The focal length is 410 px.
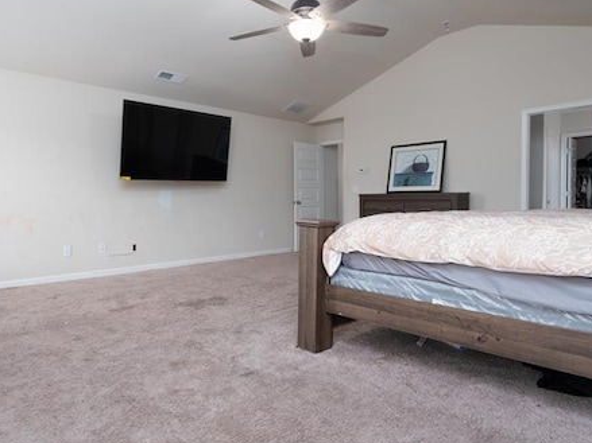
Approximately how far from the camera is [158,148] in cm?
500

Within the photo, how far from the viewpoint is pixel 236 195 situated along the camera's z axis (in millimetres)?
6191

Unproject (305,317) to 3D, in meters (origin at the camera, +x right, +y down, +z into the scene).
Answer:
(0.05, 0.56, 2.38)

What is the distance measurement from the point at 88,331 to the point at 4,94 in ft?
9.41

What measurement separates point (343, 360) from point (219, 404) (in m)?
0.78

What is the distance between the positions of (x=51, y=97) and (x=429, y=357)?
177 inches

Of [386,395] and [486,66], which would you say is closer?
[386,395]

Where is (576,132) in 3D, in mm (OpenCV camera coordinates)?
(4163, -1317, 6303)

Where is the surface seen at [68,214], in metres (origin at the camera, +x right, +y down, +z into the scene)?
(-2.59, -0.07, 4.49)

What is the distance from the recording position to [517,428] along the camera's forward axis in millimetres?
1583

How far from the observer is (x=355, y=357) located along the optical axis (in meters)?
2.28

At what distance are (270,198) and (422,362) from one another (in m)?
4.74

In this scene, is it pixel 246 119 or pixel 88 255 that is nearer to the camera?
pixel 88 255

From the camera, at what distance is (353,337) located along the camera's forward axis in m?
2.63

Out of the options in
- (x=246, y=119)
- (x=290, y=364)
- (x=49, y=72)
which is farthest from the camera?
(x=246, y=119)

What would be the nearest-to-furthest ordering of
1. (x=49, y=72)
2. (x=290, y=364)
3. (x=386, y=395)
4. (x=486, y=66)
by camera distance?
(x=386, y=395) < (x=290, y=364) < (x=49, y=72) < (x=486, y=66)

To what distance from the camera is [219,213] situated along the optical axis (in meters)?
5.97

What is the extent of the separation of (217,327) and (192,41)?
3.05 m

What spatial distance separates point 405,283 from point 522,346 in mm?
574

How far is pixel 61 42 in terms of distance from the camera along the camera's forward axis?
379cm

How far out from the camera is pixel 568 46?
449 centimetres

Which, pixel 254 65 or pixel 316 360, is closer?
pixel 316 360

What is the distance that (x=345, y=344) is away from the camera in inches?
98.5
